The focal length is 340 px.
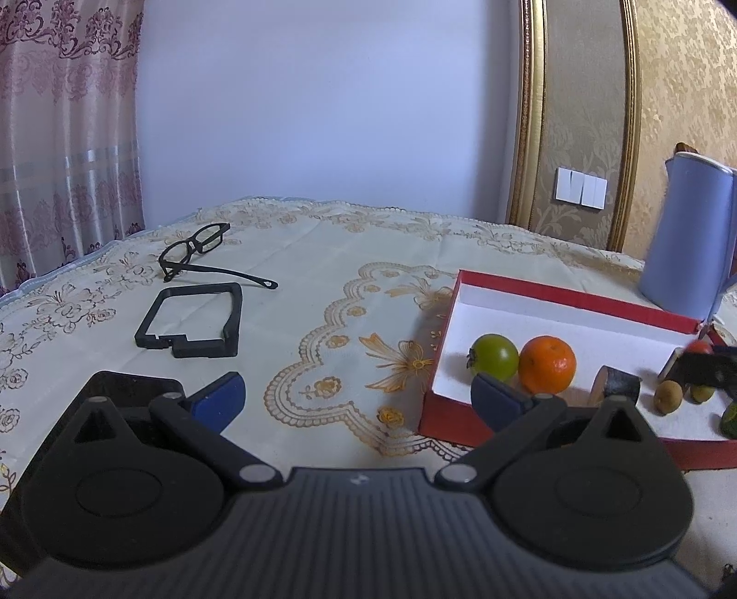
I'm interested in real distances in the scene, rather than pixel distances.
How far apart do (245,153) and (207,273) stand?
72.2 centimetres

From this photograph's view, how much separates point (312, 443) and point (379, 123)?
35.34 inches

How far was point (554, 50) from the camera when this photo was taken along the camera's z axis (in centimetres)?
64.3

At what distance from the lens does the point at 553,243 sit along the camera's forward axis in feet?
1.90

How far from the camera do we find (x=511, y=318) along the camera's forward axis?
12.16 inches

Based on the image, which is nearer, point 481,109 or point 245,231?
point 245,231

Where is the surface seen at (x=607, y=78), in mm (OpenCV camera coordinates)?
(701, -608, 637)

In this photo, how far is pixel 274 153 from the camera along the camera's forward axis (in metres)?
0.94

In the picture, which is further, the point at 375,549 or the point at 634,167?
the point at 634,167

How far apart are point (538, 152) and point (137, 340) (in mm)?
922

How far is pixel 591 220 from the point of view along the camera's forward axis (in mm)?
815

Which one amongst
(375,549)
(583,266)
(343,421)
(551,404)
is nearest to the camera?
(375,549)

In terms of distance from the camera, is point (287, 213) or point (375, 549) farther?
point (287, 213)

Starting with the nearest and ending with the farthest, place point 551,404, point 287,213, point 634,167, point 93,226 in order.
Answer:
point 551,404 < point 287,213 < point 634,167 < point 93,226

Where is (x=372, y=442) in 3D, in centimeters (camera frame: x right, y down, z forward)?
(0.7, 8.3, 17.9)

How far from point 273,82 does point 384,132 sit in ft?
1.20

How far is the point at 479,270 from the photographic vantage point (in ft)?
1.38

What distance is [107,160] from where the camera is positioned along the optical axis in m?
0.87

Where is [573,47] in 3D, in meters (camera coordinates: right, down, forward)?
(0.588, -0.675, 0.626)

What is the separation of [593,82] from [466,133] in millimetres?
431

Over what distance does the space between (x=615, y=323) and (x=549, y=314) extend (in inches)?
3.08

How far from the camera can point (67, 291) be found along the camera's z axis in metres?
0.31

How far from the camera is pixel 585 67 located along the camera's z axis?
2.110 ft
